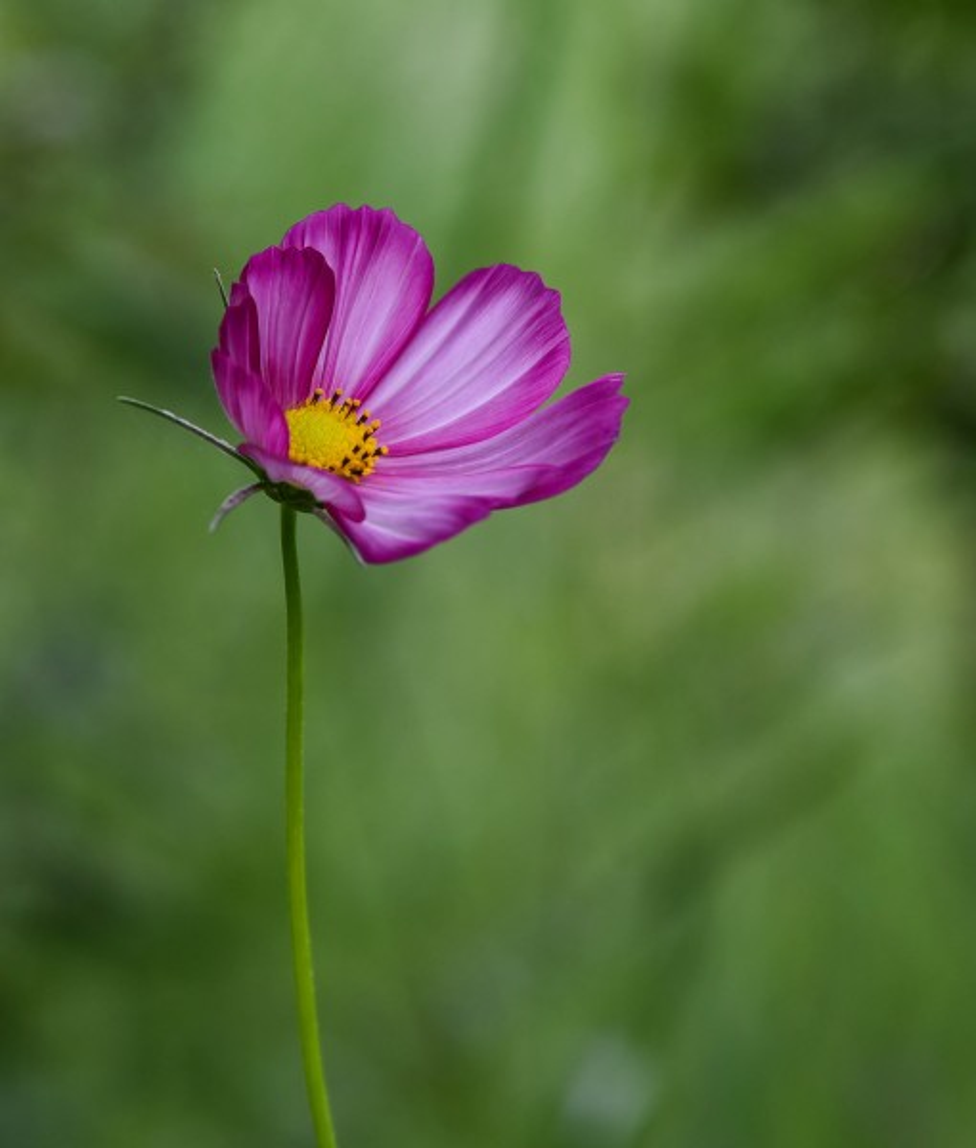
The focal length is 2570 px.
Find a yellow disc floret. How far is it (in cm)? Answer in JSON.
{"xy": [333, 435], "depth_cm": 38.8}
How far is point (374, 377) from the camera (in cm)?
39.9
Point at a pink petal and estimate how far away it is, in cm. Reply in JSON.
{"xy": [485, 475], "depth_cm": 36.9}
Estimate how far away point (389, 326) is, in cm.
40.0
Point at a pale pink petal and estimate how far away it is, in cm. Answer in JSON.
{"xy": [532, 446], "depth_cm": 37.2}
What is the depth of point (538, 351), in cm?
38.6
